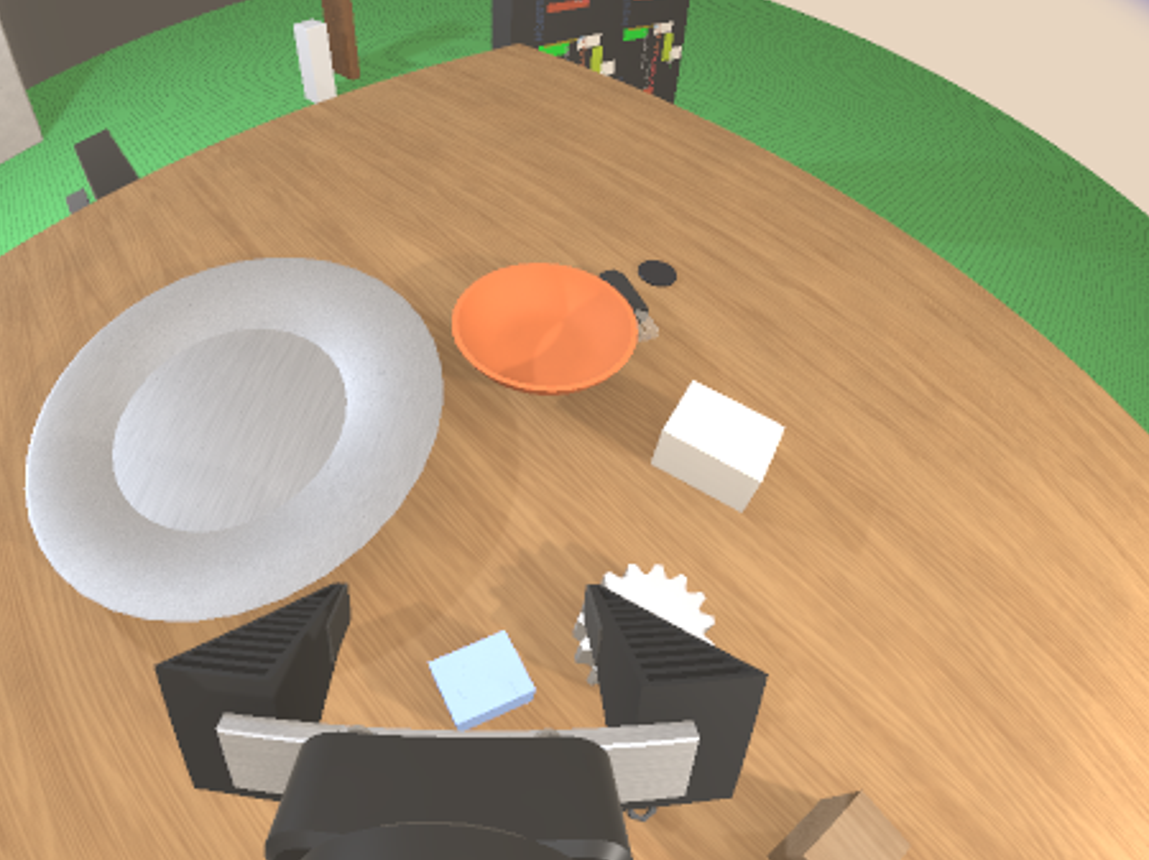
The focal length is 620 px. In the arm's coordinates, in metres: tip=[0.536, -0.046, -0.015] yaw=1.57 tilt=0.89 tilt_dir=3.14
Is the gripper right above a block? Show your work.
Block: at (481, 680)
Spot straight below the gripper: (471, 651)
Error right in the image ≈ 0.003 m
Error up in the image ≈ -0.011 m
Image right, in the arm's axes = (cos(yaw), sin(yaw)) = (cos(1.57), sin(1.57)) = (0.001, 1.000)
Image up, in the arm's axes = (-sin(yaw), cos(yaw)) = (-1.000, 0.001)
Move = error right * image right + error up * image up = 0.003 * (0.001, 1.000) + (-0.011) * (-1.000, 0.001) = (0.011, 0.003) m
Target = tip + move = (0.536, -0.046) + (0.011, 0.003) = (0.547, -0.043) m
Length of the move = sqrt(0.011^2 + 0.003^2) = 0.011 m
Lined up (within 0.02 m)? 0.011 < 0.02, so yes
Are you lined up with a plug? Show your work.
Plug: at (639, 310)
Spot straight below the gripper: (471, 651)
Error right in the image ≈ 0.088 m
Error up in the image ≈ 0.182 m
Image right, in the arm's axes = (cos(yaw), sin(yaw)) = (cos(1.57), sin(1.57)) = (0.001, 1.000)
Image up, in the arm's axes = (-sin(yaw), cos(yaw)) = (-1.000, 0.001)
Move = error right * image right + error up * image up = 0.088 * (0.001, 1.000) + 0.182 * (-1.000, 0.001) = (-0.182, 0.088) m
Target = tip + move = (0.536, -0.046) + (-0.182, 0.088) = (0.354, 0.042) m
Length of the move = sqrt((-0.182)^2 + 0.088^2) = 0.202 m
Lined up (within 0.02 m)? 0.202 >= 0.02, so no
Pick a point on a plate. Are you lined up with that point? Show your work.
Plate: at (233, 437)
Spot straight below the gripper: (471, 651)
Error right in the image ≈ -0.117 m
Error up in the image ≈ 0.104 m
Image right, in the arm's axes = (cos(yaw), sin(yaw)) = (cos(1.57), sin(1.57)) = (0.001, 1.000)
Image up, in the arm's axes = (-sin(yaw), cos(yaw)) = (-1.000, 0.001)
Move = error right * image right + error up * image up = -0.117 * (0.001, 1.000) + 0.104 * (-1.000, 0.001) = (-0.104, -0.117) m
Target = tip + move = (0.536, -0.046) + (-0.104, -0.117) = (0.432, -0.163) m
Length of the move = sqrt((-0.104)^2 + (-0.117)^2) = 0.157 m
Lined up (within 0.02 m)? 0.157 >= 0.02, so no
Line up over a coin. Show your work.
Coin: at (657, 274)
Spot straight below the gripper: (471, 651)
Error right in the image ≈ 0.108 m
Error up in the image ≈ 0.225 m
Image right, in the arm's axes = (cos(yaw), sin(yaw)) = (cos(1.57), sin(1.57)) = (0.001, 1.000)
Image up, in the arm's axes = (-sin(yaw), cos(yaw)) = (-1.000, 0.001)
Move = error right * image right + error up * image up = 0.108 * (0.001, 1.000) + 0.225 * (-1.000, 0.001) = (-0.225, 0.108) m
Target = tip + move = (0.536, -0.046) + (-0.225, 0.108) = (0.311, 0.062) m
Length of the move = sqrt((-0.225)^2 + 0.108^2) = 0.250 m
Already lined up (within 0.02 m)? 0.250 >= 0.02, so no
